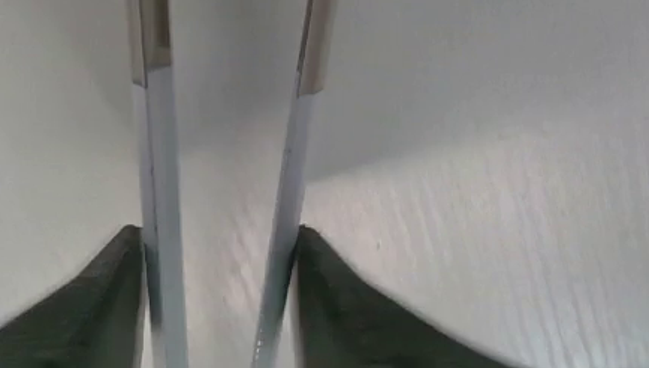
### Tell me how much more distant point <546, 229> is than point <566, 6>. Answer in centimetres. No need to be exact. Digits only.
2

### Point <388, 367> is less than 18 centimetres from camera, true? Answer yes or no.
Yes

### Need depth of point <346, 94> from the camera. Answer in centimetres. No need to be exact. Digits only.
16

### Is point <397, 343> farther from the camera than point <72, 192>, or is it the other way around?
point <72, 192>

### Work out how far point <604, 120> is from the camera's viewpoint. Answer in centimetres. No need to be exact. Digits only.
16

